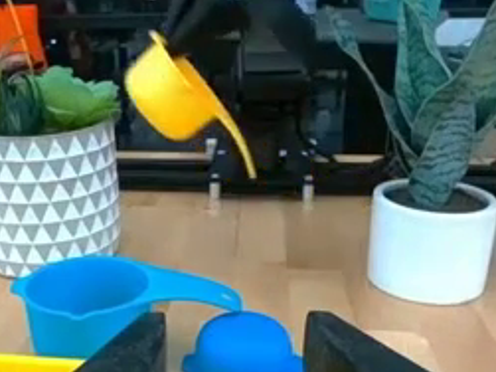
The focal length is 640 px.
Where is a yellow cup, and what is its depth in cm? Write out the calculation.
Location: (170, 92)
Edge pixels: (170, 137), (214, 94)
Span in the image = √((214 - 170)² + (137 - 94)²) = 62 px
Actual span ≈ 5.0 cm
Depth = focal length × actual span / span in the image = 640 × 5.0 / 62 = 51.6 cm
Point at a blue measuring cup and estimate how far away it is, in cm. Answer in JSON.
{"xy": [85, 295], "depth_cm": 46.0}
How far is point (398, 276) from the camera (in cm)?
50.7
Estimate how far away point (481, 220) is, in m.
0.482
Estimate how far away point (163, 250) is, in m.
0.613
